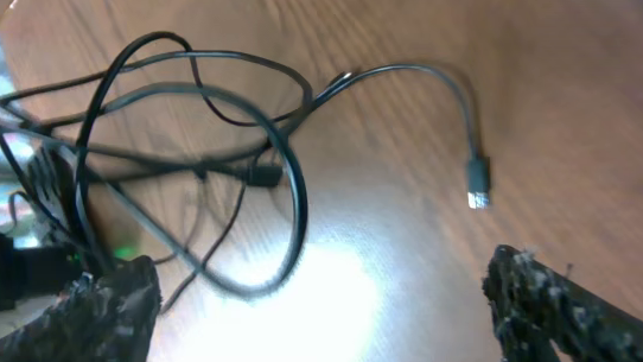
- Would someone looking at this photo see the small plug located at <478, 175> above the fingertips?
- Yes.
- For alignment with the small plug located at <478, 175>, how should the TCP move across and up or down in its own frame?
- 13.4cm right / 7.8cm down.
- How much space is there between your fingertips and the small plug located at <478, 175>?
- Approximately 25.8cm.
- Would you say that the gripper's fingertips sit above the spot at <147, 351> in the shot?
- Yes.
